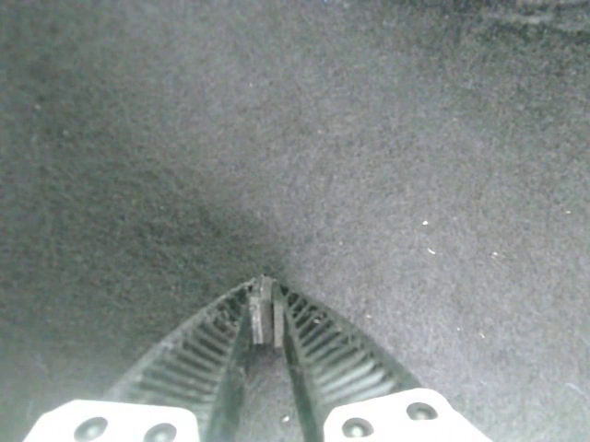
Operator: How far away from the viewer does the surface at (254, 250) sit?
Robot: 0.128 m
Operator: How far away from the viewer does the surface at (34, 274) sit?
Robot: 0.119 m
Operator: How far away from the viewer does the surface at (203, 369) sit?
Robot: 0.097 m
Operator: How far away from the viewer does the surface at (32, 161) sit?
Robot: 0.119 m
Operator: How far away from the viewer does the surface at (98, 245) sit?
Robot: 0.121 m
Operator: How far away from the viewer does the surface at (185, 261) sit?
Robot: 0.124 m
Operator: What's the spatial distance between the surface at (203, 369) and the surface at (98, 245)?
Robot: 0.050 m
